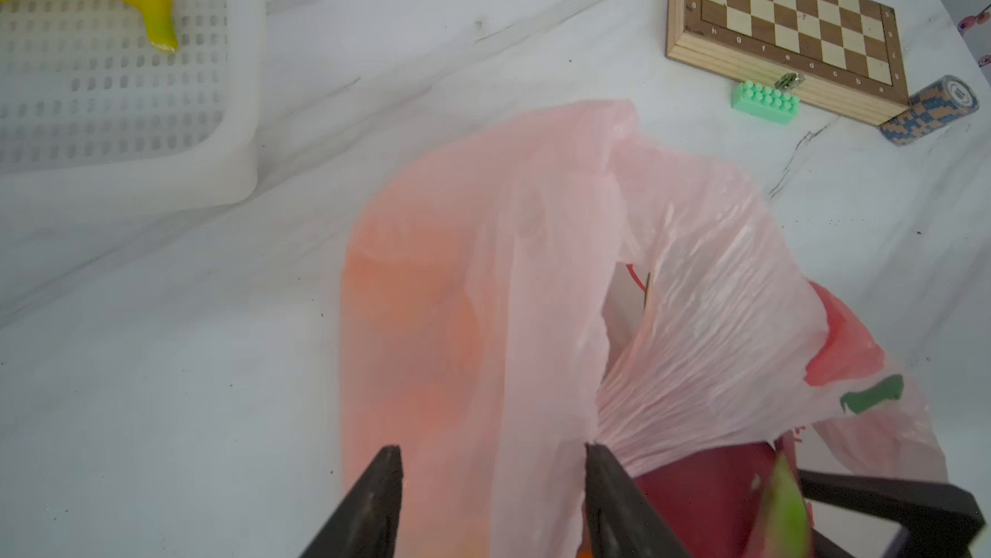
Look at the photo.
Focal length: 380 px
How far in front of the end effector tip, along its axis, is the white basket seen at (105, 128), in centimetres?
approx. 19.8 cm

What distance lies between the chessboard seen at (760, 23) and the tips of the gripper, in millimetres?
approx. 443 mm

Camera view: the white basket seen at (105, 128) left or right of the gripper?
left

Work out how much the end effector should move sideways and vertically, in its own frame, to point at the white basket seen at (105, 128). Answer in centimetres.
26.0 cm left, then 4.5 cm up

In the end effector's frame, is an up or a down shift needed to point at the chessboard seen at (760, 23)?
up

